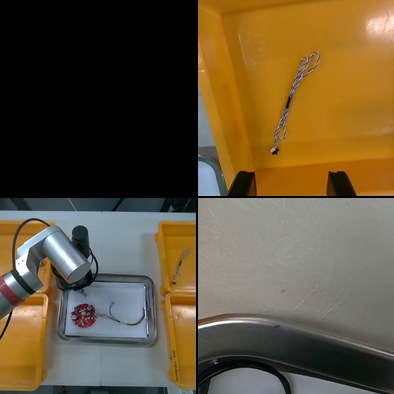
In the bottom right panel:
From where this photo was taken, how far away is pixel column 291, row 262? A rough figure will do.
~11 cm.
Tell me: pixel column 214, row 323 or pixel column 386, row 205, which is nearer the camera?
Pixel column 214, row 323.
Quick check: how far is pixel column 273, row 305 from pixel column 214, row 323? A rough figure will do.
~4 cm.
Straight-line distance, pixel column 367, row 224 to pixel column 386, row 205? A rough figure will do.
~1 cm.
